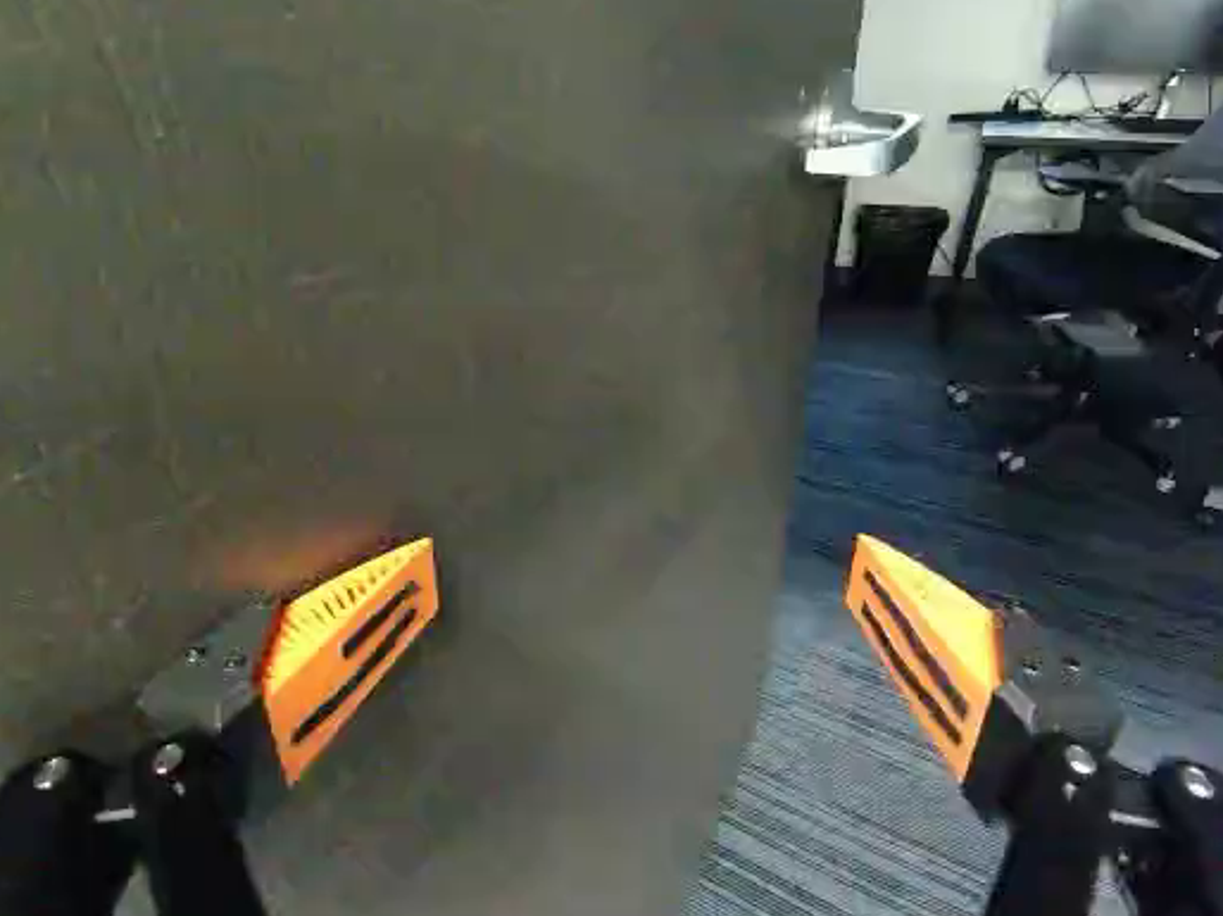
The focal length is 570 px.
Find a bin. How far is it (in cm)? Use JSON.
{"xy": [893, 255], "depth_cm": 252.2}
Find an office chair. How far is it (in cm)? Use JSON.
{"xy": [1212, 220], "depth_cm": 129.1}
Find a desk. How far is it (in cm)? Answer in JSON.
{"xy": [1057, 134], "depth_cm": 189.7}
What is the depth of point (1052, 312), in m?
1.461
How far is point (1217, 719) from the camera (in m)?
1.002
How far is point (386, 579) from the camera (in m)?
0.159
